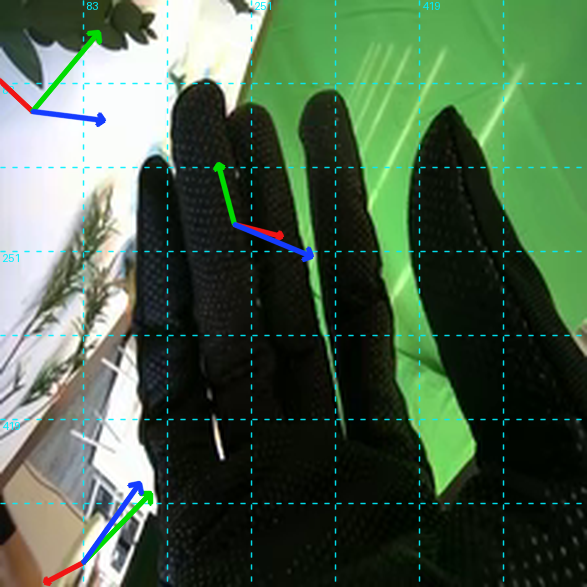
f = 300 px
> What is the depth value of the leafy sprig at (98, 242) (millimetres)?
The range from the camera to the leafy sprig at (98, 242) is 268 mm.
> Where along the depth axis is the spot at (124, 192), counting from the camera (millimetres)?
Measured from the camera, the spot at (124, 192) is 280 mm away.
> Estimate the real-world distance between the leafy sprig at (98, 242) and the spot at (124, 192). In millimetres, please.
Measured point to point, the leafy sprig at (98, 242) and the spot at (124, 192) are 35 mm apart.
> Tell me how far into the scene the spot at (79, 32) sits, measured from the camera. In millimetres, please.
Seen from the camera, the spot at (79, 32) lies at a depth of 169 mm.
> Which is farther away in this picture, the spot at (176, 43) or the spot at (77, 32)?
When the spot at (176, 43) and the spot at (77, 32) are compared by camera distance, the farther is the spot at (176, 43).
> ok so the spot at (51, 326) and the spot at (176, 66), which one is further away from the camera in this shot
Between the spot at (51, 326) and the spot at (176, 66), the object deeper in the scene is the spot at (176, 66).
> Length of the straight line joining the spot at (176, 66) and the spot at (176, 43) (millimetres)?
distance from the spot at (176, 66) to the spot at (176, 43) is roughly 18 mm
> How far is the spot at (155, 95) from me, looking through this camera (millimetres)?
In camera coordinates, the spot at (155, 95) has a depth of 270 mm.
